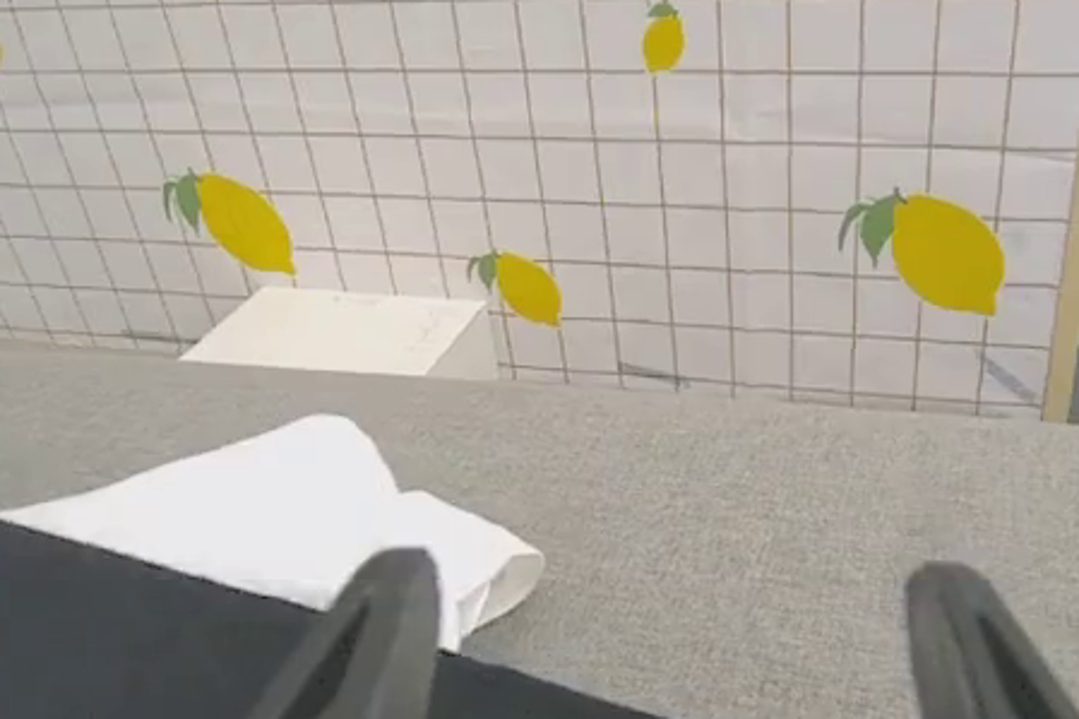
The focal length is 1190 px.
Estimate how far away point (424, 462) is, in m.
0.39
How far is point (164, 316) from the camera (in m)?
1.12
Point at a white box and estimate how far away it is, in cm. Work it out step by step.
Location: (299, 330)
Edge pixels: (219, 323), (493, 341)
Size in pixels = √((493 − 219)² + (341 − 323)²) = 275 px
Physical size ≈ 24.0 cm
Distance from the camera = focal length × physical size / size in pixels = 1190 × 24.0 / 275 = 103.9 cm
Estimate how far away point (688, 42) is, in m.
0.83
